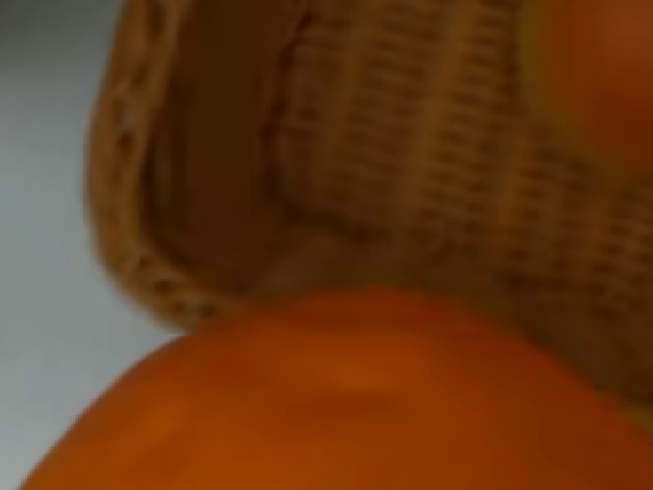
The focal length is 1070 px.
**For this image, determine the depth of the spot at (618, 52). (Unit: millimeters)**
roughly 245 millimeters

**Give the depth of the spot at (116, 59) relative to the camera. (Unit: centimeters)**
roughly 23.3 centimeters

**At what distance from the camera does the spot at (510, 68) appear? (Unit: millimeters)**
roughly 287 millimeters

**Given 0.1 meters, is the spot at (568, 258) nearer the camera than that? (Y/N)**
N

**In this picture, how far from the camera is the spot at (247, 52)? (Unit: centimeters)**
roughly 27.7 centimeters

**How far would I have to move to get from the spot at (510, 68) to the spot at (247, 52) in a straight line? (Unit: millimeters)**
roughly 69 millimeters

